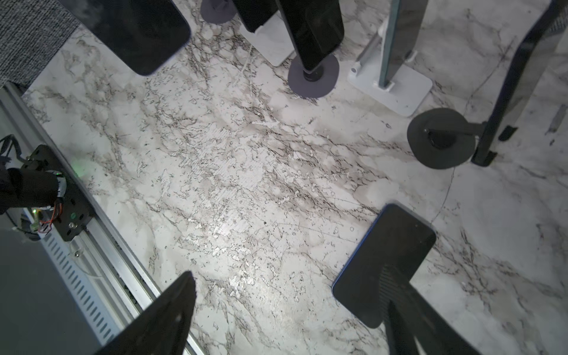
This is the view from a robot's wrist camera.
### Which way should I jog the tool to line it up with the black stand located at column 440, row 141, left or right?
right

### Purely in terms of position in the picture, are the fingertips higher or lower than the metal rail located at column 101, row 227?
lower

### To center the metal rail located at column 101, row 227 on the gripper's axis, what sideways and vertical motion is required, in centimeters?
31.7cm left, 16.3cm down

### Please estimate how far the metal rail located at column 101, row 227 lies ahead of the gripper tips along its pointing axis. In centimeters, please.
roughly 22.2cm

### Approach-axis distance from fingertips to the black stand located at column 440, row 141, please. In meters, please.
roughly 0.200m

